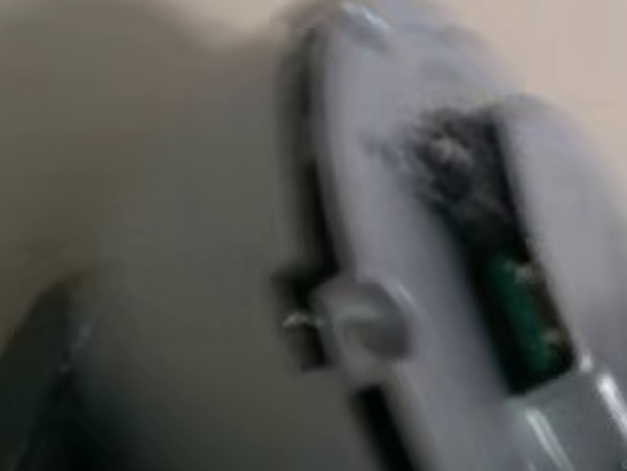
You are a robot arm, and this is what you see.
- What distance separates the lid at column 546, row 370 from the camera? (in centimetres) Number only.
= 7.8
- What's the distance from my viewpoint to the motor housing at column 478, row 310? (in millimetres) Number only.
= 78
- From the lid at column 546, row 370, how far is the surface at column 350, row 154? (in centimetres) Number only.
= 2.9
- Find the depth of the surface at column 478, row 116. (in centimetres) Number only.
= 9.4
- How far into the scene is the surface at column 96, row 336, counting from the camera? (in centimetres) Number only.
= 8.1
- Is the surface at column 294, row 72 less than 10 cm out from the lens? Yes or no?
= yes
